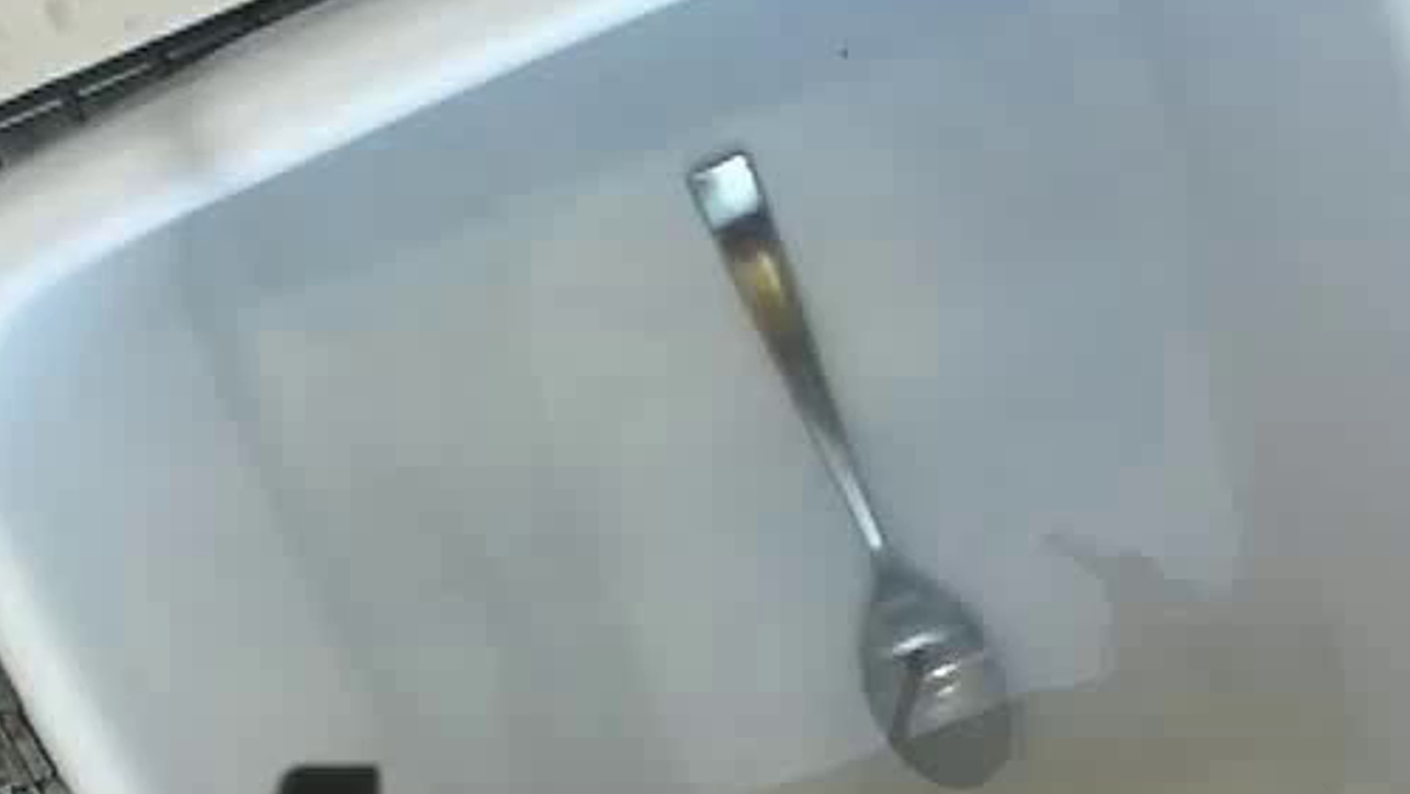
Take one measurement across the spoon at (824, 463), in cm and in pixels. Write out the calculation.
Real span ≈ 20.0 cm
Opposite edges: (687, 187), (982, 781)
Span in the image = √((982 - 687)² + (781 - 187)²) = 663 px
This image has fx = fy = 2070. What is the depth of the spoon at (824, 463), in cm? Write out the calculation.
Distance = focal length × real span / span in the image = 2070 × 20.0 / 663 = 62.4 cm
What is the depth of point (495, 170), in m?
0.558
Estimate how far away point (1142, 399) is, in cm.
58.0
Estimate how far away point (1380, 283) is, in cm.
44.9
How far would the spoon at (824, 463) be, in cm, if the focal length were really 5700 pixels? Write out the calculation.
Distance = focal length × real span / span in the image = 5700 × 20.0 / 663 = 171.9 cm
